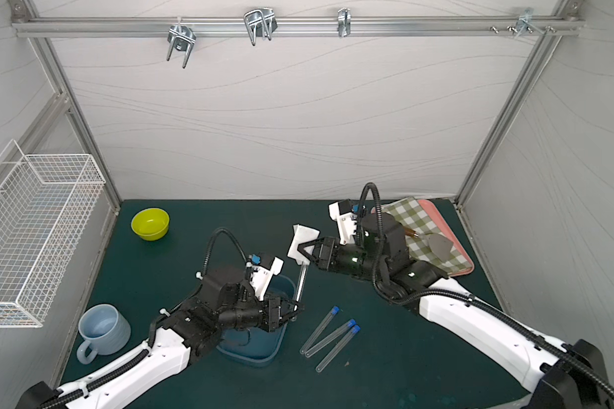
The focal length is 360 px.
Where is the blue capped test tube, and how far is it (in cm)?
(336, 310), 96.8 cm
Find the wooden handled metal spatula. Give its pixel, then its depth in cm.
(442, 244), 110.4 cm
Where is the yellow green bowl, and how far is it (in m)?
(150, 224), 1.139 m
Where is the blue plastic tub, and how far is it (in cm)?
(252, 347), 90.2 cm
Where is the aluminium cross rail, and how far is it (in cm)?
(184, 29), 78.9 cm
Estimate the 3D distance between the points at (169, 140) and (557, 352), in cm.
102.5
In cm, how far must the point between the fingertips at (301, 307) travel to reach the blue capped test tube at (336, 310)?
24.4
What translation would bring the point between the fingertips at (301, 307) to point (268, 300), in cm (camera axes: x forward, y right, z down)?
-8.5, -6.7, -3.1
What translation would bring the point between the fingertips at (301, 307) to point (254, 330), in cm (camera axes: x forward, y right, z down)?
-6.0, -9.4, 3.3
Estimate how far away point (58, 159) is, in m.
0.778
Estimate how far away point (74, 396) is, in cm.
44.0
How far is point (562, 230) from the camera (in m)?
0.840
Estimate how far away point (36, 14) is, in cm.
81.3
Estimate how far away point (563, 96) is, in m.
0.862
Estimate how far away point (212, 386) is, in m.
0.851
